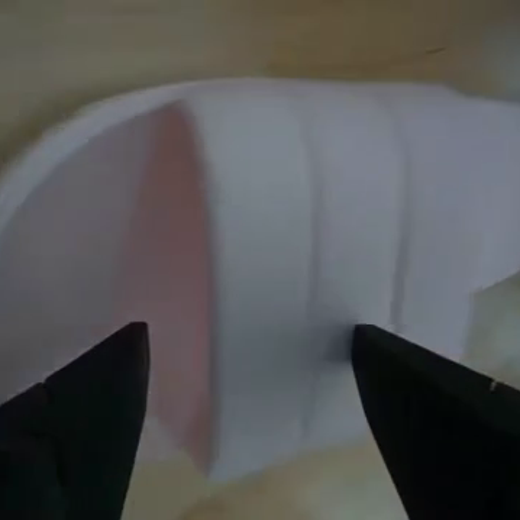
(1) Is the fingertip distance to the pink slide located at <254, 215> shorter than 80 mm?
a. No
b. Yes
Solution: b. Yes
